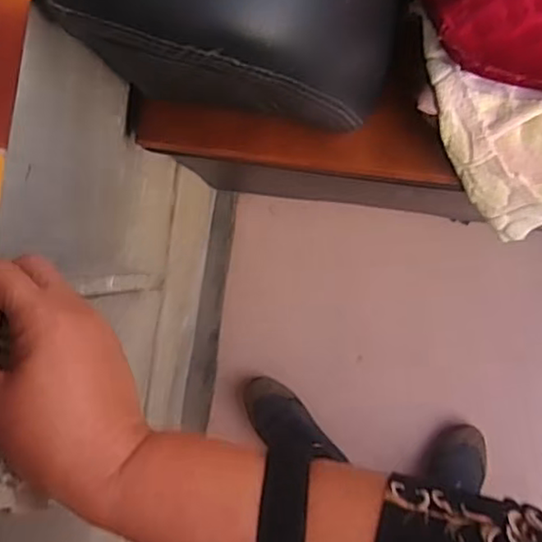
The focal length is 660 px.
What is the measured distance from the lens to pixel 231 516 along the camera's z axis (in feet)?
0.925

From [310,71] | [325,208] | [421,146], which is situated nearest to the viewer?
[310,71]

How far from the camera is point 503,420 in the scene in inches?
49.07

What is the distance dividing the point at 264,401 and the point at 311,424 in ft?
0.309

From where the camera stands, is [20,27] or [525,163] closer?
[20,27]

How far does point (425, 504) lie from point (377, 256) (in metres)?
0.969

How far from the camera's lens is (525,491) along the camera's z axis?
4.056 ft

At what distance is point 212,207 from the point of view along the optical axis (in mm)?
1216

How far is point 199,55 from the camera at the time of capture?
0.389 metres

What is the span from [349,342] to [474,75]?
76.0cm

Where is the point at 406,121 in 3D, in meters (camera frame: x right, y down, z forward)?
(0.126, -0.141, 0.608)

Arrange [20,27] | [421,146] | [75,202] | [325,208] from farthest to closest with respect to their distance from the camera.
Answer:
[325,208] → [421,146] → [75,202] → [20,27]

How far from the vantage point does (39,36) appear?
413 millimetres

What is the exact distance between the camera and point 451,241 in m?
1.223

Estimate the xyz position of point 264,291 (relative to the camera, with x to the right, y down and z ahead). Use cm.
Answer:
(-1.2, 3.5, 126.6)

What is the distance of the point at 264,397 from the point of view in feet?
3.932

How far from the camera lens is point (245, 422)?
4.099 ft

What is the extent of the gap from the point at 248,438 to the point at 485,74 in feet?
2.919

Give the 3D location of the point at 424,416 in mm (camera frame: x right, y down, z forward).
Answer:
(281, 264, 1238)

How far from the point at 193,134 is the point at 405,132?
0.203m

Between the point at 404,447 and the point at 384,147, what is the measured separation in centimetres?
75.6

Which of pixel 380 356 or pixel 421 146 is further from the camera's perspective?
pixel 380 356
